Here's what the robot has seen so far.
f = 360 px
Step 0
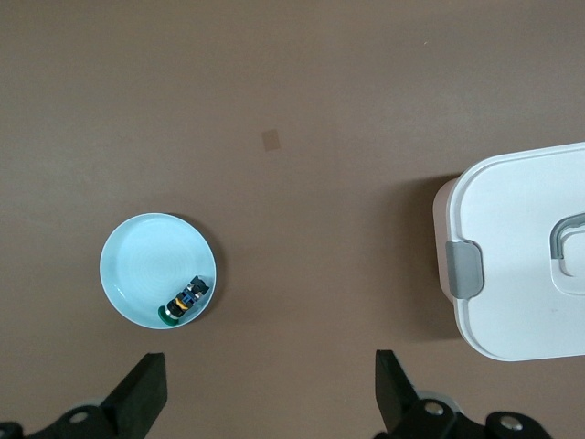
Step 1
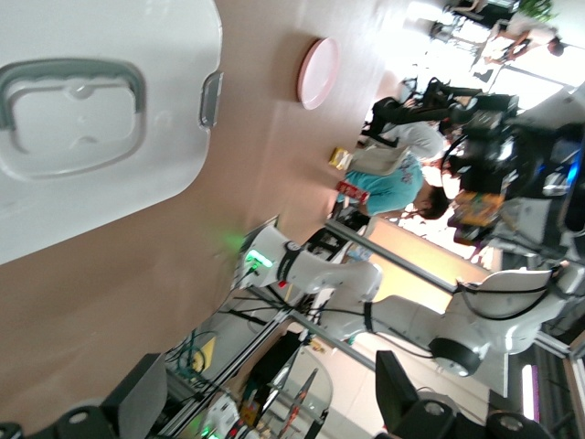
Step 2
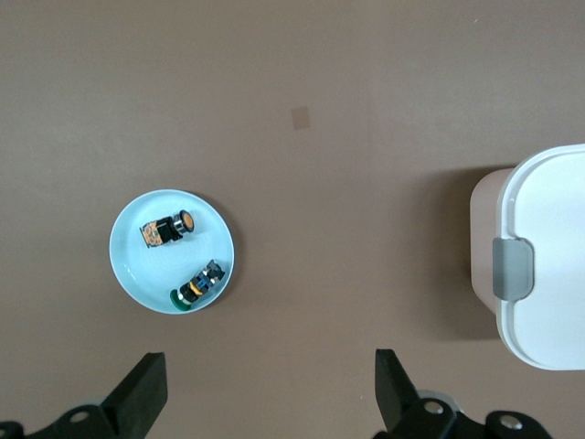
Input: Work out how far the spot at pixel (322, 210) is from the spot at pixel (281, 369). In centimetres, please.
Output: 25 cm.
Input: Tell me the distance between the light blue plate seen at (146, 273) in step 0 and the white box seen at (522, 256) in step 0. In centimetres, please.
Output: 52 cm.
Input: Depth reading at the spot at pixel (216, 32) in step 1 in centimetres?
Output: 37 cm.
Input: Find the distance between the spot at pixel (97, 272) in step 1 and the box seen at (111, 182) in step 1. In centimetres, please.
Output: 31 cm.
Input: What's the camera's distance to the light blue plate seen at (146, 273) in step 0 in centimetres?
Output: 57 cm.
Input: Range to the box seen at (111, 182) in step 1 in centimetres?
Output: 35 cm.
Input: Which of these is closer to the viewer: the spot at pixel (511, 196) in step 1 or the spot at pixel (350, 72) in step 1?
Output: The spot at pixel (511, 196) in step 1.
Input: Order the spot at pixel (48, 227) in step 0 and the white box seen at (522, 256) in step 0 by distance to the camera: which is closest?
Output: The white box seen at (522, 256) in step 0.
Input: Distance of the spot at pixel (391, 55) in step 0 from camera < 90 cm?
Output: Yep.
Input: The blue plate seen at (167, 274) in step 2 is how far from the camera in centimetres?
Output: 54 cm.
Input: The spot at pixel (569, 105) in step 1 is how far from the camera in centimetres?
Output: 34 cm.
